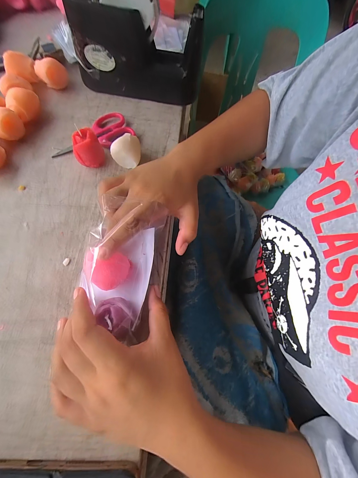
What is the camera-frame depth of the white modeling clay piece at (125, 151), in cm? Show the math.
Edges: (127, 133), (127, 169)
Actual size parallel to the image plane ≈ 4.8 cm
Size in pixels = 169 − 133 = 36 px
Focal length ≈ 200 px
Depth = focal length × actual size ÷ size in pixels = 200 × 4.8 ÷ 36 = 26.7 cm
